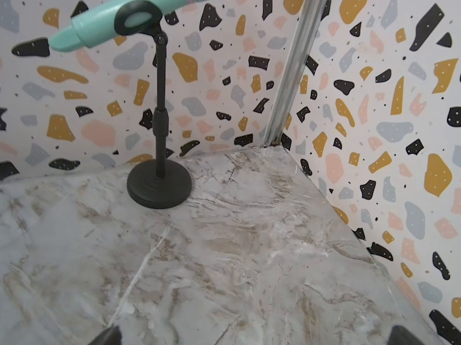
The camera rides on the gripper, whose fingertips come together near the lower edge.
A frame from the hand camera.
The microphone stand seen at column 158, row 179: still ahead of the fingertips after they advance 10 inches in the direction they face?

yes

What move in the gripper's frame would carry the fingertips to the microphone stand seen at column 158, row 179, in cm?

left: 18.3; down: 11.9; forward: 38.8

